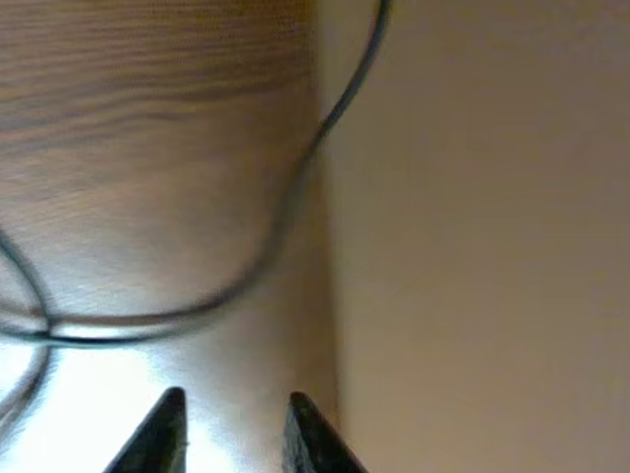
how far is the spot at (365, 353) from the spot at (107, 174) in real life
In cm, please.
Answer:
23.1 centimetres
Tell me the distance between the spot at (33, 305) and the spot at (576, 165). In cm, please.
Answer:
26.2 centimetres
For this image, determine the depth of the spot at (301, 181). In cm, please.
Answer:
33.3 centimetres
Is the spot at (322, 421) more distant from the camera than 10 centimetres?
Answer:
no
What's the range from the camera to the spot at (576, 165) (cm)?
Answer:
24.7 centimetres
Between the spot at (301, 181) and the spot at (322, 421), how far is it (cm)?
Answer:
26.2 centimetres
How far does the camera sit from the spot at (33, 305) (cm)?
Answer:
22.3 centimetres
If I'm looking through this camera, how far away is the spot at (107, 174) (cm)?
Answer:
23.6 centimetres
